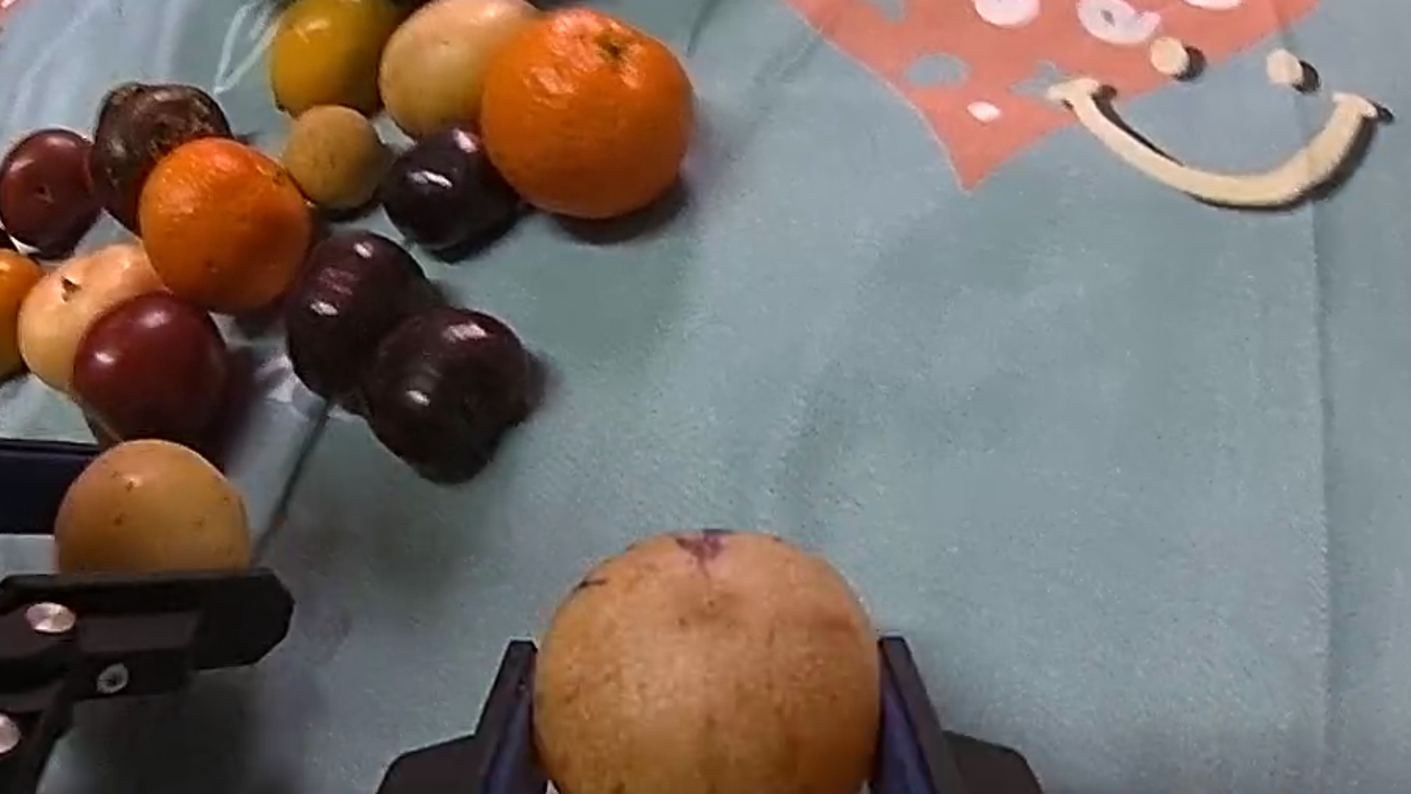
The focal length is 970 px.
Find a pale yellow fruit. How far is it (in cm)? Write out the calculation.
Pixel: (704, 677)
Edges: (535, 700), (878, 700)
Size in the image = 878 - 535 = 343 px
Physical size ≈ 3.7 cm
Distance = focal length * physical size / size in the image = 970 * 3.7 / 343 = 10.5 cm
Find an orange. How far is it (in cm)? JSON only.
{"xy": [582, 96], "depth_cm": 18.4}
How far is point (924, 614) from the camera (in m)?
0.151
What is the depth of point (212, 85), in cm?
28.9
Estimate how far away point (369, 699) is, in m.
0.164
